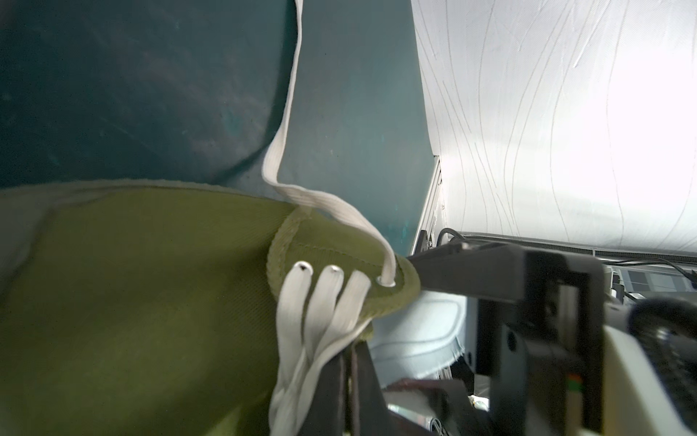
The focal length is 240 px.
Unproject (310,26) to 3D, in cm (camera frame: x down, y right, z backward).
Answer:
(-12.6, -2.5, -17.6)

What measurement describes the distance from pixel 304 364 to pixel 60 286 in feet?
0.264

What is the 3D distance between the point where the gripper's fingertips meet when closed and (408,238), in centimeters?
34.0

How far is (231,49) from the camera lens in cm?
12.5

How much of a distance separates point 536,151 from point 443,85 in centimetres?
23.9

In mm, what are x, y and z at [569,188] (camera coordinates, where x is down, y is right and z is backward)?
(-49, 498, -541)

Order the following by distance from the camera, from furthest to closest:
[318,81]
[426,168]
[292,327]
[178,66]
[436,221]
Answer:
[436,221] → [426,168] → [318,81] → [178,66] → [292,327]

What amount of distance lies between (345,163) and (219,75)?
12.6 cm

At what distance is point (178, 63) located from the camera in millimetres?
105

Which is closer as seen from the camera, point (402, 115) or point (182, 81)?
point (182, 81)

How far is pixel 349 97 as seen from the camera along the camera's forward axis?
0.744ft

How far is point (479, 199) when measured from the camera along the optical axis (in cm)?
63.8

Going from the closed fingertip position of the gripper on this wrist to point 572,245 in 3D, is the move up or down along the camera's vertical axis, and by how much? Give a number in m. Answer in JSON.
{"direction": "down", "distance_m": 0.033}

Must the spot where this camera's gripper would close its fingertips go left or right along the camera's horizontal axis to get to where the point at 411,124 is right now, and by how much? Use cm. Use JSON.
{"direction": "right", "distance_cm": 10.8}

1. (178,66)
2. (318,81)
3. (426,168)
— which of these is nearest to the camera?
(178,66)

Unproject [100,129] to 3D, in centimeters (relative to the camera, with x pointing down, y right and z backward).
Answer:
(-2.7, -8.6, -8.6)

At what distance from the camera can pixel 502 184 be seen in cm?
58.6

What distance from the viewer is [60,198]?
7.8 centimetres

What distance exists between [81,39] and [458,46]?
19.20 inches

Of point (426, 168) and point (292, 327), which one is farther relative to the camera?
point (426, 168)

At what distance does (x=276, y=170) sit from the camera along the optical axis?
154mm

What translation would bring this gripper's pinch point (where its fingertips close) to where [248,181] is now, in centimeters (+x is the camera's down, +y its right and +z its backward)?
(-6.7, -5.5, -4.4)

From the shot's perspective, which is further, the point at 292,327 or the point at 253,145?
the point at 253,145

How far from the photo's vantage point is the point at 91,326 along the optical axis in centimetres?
8.1

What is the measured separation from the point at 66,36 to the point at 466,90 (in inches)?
20.73

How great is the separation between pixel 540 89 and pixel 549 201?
0.903ft

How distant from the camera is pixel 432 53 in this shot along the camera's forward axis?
43.8cm
